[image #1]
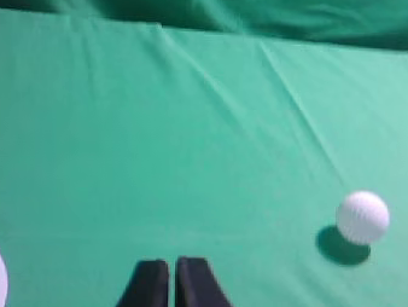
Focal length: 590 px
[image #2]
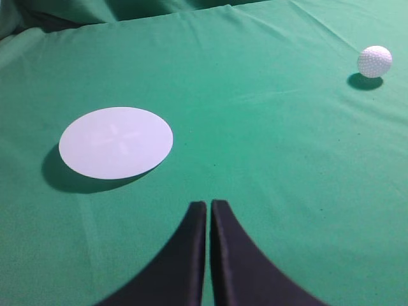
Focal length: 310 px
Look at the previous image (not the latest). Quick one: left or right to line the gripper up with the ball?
Right.
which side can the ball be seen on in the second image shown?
Right.
